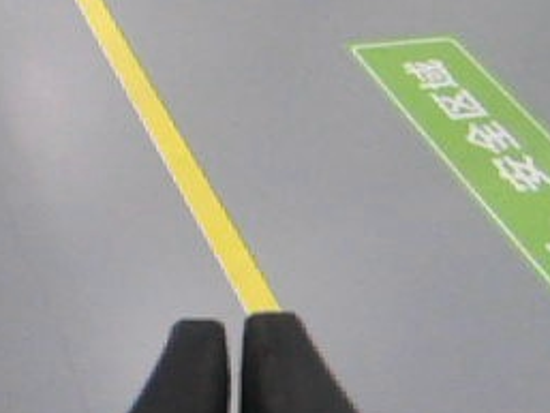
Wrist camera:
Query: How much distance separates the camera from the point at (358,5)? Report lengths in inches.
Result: Close to 90.9 inches.
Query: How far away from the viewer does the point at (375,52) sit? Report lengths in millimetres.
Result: Around 2170 millimetres.
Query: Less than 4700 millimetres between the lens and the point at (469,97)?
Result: Yep.
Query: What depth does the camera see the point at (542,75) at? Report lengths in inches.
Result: It's about 87.4 inches away.
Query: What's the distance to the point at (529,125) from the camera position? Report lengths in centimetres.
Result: Looks like 205.6 centimetres.
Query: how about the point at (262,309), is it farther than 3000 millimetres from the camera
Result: Nope.
